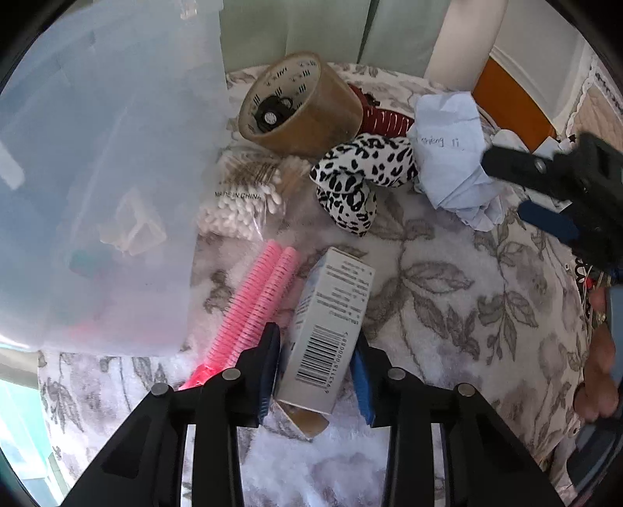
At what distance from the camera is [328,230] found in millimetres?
178

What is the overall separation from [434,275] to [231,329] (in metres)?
0.146

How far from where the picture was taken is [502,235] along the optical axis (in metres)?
0.177

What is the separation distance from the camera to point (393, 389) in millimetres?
72

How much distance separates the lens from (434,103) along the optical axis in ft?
0.390

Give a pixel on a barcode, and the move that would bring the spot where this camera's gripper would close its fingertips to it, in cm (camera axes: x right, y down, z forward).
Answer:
(327, 332), offset (0.8, -0.6, -2.7)

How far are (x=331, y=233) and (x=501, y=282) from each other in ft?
0.515

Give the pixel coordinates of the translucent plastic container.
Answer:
[97, 176]

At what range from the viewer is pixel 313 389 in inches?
3.71

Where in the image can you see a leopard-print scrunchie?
[360, 179]

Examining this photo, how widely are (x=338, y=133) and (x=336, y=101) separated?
27mm

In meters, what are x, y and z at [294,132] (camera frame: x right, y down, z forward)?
(-0.010, -0.094, 0.149)

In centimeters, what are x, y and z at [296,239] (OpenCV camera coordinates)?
(-0.9, -2.0, 17.6)

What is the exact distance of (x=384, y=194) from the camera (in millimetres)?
190

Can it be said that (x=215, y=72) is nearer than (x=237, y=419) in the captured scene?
No

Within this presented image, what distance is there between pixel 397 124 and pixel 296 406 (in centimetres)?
23.3

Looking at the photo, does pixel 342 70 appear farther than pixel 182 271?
Yes

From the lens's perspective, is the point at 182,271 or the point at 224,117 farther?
the point at 224,117

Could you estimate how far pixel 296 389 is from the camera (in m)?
0.093

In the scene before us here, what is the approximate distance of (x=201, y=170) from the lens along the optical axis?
0.156 m
